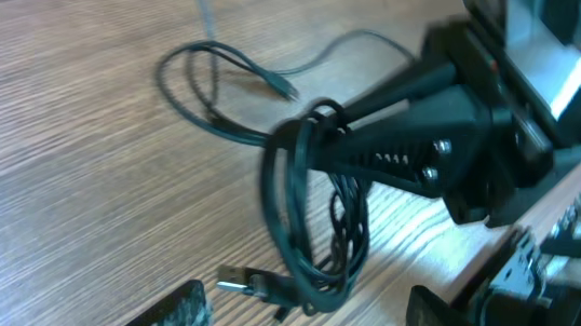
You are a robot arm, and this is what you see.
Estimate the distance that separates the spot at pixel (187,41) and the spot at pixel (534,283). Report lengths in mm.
522 millimetres

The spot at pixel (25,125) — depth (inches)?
The depth is 9.6 inches.

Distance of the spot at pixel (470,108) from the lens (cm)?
Somewhere near 14.3 centimetres.

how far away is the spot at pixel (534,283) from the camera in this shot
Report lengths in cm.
Maybe 45.4 centimetres.

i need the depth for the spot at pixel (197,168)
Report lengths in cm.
The spot at pixel (197,168) sits about 29.2 centimetres away.

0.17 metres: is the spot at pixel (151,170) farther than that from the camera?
Yes

